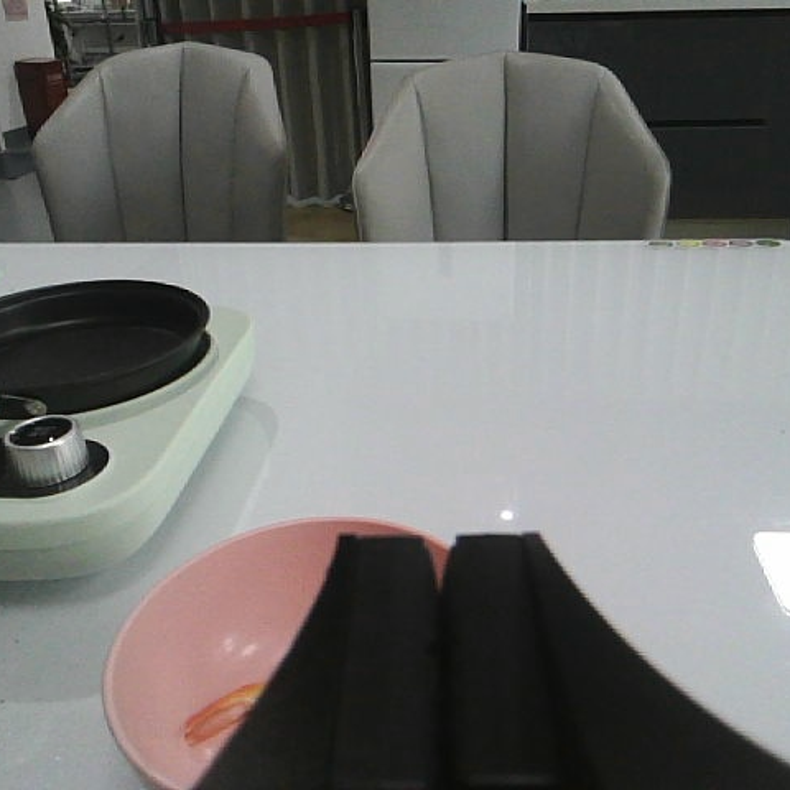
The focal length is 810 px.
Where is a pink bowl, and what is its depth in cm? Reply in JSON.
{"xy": [208, 632], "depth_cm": 31.6}
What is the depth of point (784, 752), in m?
0.302
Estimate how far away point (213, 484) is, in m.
0.474
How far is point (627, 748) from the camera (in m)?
0.067
